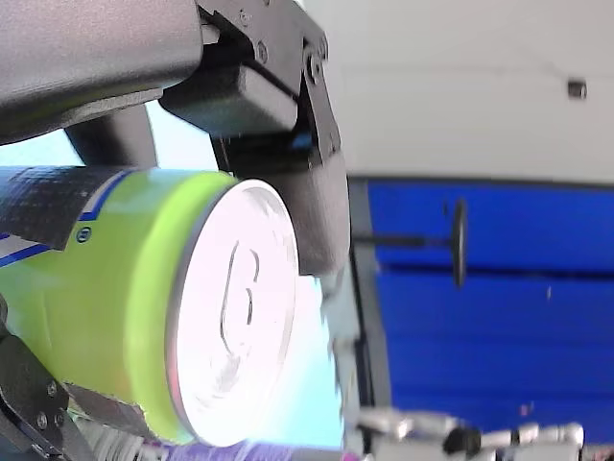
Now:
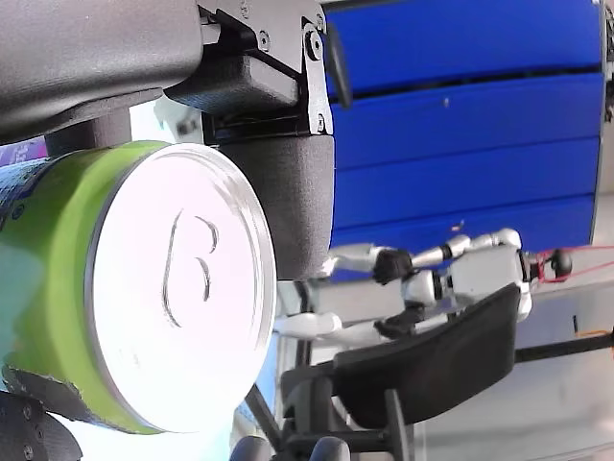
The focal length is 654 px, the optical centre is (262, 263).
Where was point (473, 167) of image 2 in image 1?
[557, 357]
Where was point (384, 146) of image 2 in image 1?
[481, 321]
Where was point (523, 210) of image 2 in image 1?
[591, 405]
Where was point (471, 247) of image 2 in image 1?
[538, 438]
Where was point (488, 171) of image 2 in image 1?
[570, 363]
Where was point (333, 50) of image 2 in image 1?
[462, 224]
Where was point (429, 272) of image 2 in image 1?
[493, 452]
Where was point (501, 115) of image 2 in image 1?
[596, 312]
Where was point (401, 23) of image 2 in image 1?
[528, 205]
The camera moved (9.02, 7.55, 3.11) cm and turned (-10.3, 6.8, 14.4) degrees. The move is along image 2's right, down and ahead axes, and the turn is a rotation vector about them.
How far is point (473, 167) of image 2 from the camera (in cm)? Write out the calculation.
Same point in image 1: (557, 357)
Lens distortion: too large to triangulate
Estimated depth: about 308.6 cm
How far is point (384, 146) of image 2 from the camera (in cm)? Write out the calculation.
Same point in image 1: (481, 321)
Lens distortion: too large to triangulate
Estimated depth: about 303.4 cm
